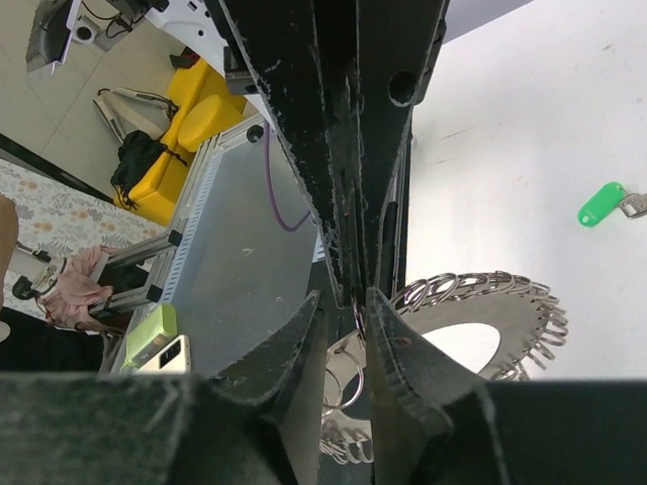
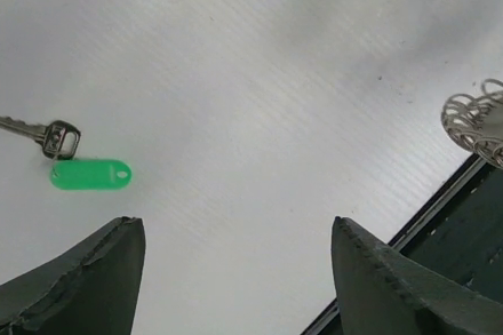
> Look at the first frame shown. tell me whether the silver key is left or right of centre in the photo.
Right
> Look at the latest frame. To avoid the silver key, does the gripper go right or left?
Right
